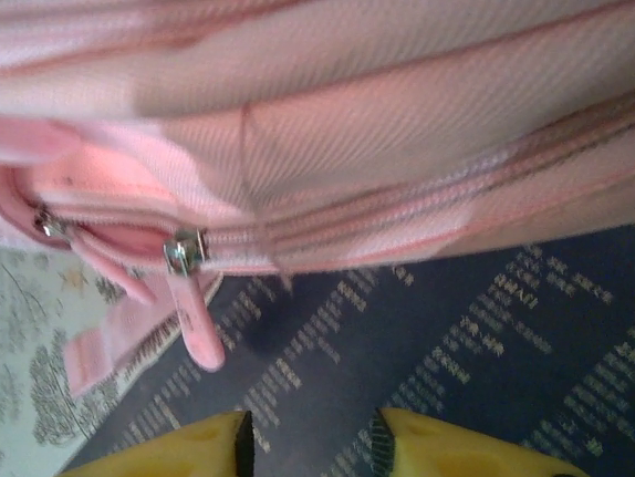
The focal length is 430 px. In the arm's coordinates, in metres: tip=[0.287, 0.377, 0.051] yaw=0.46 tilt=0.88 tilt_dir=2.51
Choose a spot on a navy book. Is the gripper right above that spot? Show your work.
Navy book: at (448, 366)
Spot straight below the gripper: (359, 425)
Offset right in the picture: about 0.025 m
Offset up in the picture: about 0.014 m
Picture right, in the arm's axes = (cos(yaw), sin(yaw)) = (cos(0.46), sin(0.46)) = (0.896, 0.444)
Picture up, in the arm's axes = (-sin(yaw), cos(yaw)) = (-0.444, 0.896)
Move = offset right * picture right + offset up * picture up = 0.025 * (0.896, 0.444) + 0.014 * (-0.444, 0.896) = (0.016, 0.024) m
Goal = tip + move = (0.287, 0.377) + (0.016, 0.024) = (0.303, 0.401) m
Length of the move = sqrt(0.016^2 + 0.024^2) = 0.029 m
Lined up (within 0.02 m)? 0.029 >= 0.02, so no
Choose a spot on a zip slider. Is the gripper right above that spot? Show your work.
Zip slider: at (185, 252)
Spot straight below the gripper: (359, 425)
Offset right in the picture: about -0.026 m
Offset up in the picture: about 0.041 m
Picture right, in the arm's axes = (cos(yaw), sin(yaw)) = (cos(0.46), sin(0.46)) = (0.896, 0.444)
Picture up, in the arm's axes = (-sin(yaw), cos(yaw)) = (-0.444, 0.896)
Move = offset right * picture right + offset up * picture up = -0.026 * (0.896, 0.444) + 0.041 * (-0.444, 0.896) = (-0.042, 0.025) m
Goal = tip + move = (0.287, 0.377) + (-0.042, 0.025) = (0.245, 0.402) m
Length of the move = sqrt((-0.042)^2 + 0.025^2) = 0.049 m
Lined up (within 0.02 m)? 0.049 >= 0.02, so no
